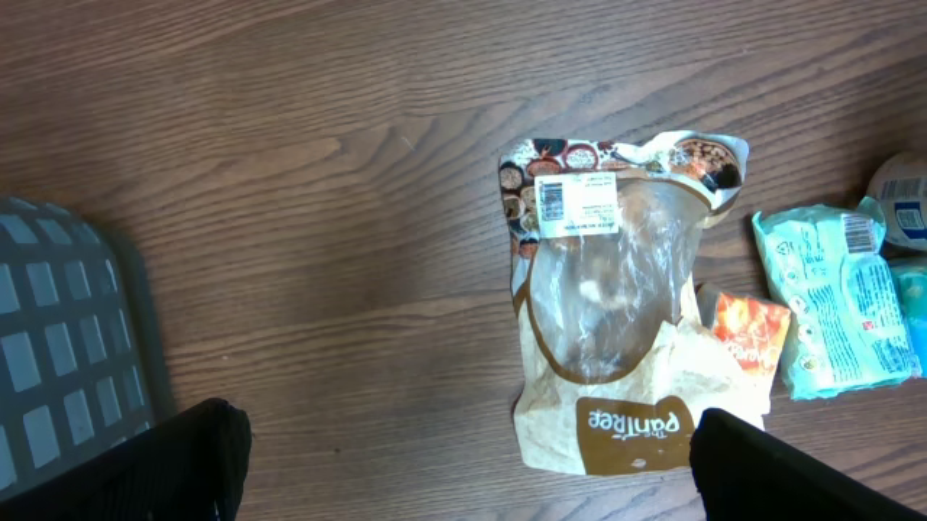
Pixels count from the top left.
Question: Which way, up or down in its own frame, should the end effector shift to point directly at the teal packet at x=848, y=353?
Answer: Down.

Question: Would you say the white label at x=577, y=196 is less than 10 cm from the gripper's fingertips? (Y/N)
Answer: N.

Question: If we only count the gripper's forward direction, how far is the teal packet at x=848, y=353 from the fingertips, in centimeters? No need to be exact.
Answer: Roughly 16 cm.

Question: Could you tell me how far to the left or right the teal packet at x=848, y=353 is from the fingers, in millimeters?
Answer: 239 mm to the right.

